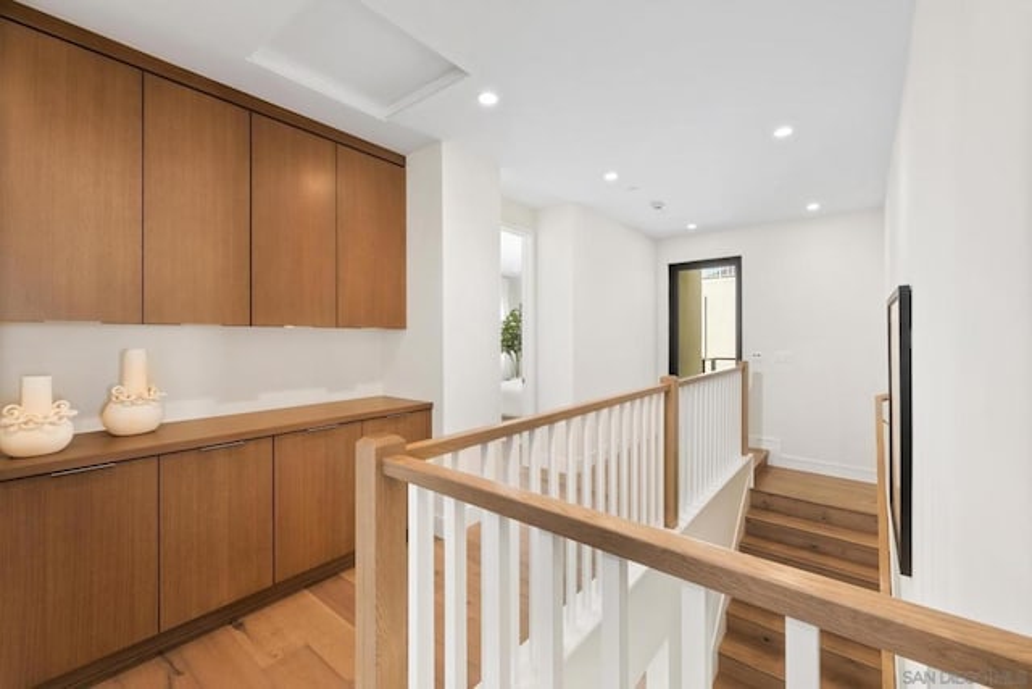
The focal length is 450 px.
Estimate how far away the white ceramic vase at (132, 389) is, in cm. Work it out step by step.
Opposite edges: (131, 349), (131, 436)
Physical size ≈ 38.6 cm
Size in the image = 436 − 349 = 87 px
Distance from the camera = focal length × physical size ÷ size in the image = 450 × 38.6 ÷ 87 = 199.7 cm
